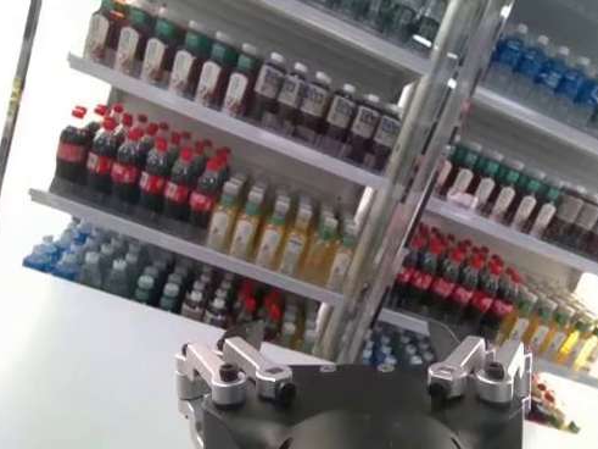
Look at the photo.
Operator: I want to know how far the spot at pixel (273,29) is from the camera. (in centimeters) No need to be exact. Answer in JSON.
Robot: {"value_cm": 131}
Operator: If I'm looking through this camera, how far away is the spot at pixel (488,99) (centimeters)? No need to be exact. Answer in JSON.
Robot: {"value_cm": 111}
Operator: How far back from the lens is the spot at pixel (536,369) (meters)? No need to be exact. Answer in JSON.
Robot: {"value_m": 1.25}
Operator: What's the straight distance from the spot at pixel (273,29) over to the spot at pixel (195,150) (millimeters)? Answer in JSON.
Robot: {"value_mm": 475}
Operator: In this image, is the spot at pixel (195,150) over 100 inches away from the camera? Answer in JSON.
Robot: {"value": false}
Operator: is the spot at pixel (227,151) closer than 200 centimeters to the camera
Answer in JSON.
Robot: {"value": true}
